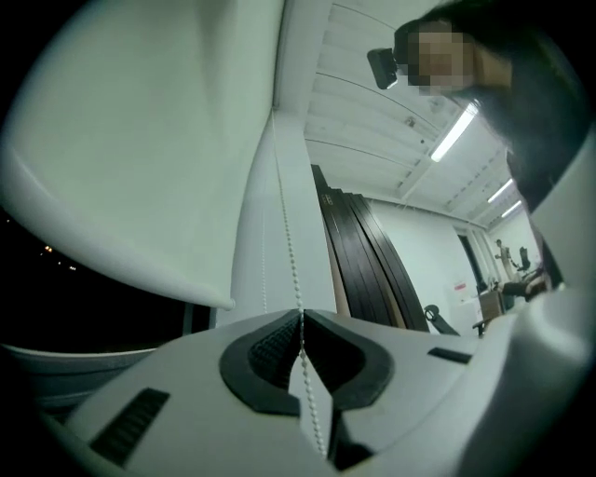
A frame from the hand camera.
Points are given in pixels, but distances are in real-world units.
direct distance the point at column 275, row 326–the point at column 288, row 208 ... 336 mm
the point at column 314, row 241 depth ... 341 mm
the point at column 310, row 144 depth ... 1371 mm
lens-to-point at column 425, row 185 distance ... 1707 mm
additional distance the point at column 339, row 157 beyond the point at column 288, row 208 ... 1131 mm
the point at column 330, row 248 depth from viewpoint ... 413 mm
